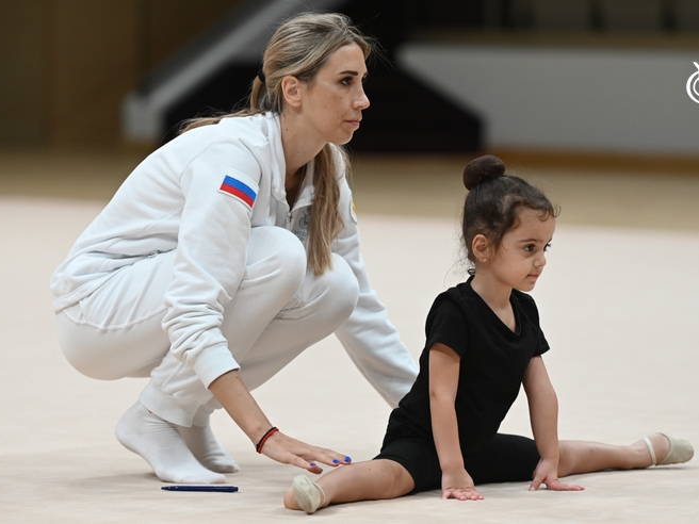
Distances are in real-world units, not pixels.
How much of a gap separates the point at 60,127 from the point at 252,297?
89.1 ft

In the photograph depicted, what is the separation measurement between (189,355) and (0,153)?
79.6 ft

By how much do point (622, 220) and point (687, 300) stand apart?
6.47m

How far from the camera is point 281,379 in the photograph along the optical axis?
22.4 feet

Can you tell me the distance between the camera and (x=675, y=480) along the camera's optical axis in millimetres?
4764

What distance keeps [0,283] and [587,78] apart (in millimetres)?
18129

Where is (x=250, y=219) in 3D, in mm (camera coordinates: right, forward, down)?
(-184, 4771, -79)

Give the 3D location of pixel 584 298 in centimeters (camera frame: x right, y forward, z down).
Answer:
(91, 987, 14)

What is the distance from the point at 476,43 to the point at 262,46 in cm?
258

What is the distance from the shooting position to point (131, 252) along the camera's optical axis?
4.95m

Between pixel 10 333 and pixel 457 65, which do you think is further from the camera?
pixel 457 65

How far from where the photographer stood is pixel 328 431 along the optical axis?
5.61 metres

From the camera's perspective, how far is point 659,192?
21150mm

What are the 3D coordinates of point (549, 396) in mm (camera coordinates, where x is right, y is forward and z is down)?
(365, 4653, 246)

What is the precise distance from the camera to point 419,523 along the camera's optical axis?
13.1ft

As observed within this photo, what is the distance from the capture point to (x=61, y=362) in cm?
710

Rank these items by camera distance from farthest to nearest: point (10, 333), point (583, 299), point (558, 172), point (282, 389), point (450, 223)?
point (558, 172)
point (450, 223)
point (583, 299)
point (10, 333)
point (282, 389)

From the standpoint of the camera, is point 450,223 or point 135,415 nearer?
point 135,415

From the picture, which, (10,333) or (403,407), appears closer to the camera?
(403,407)

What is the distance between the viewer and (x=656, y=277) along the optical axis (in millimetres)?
11200

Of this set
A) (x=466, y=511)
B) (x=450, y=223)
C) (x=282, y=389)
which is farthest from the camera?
(x=450, y=223)

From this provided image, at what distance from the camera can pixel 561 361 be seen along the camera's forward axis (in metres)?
7.32

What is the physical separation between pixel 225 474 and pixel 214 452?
0.05 metres
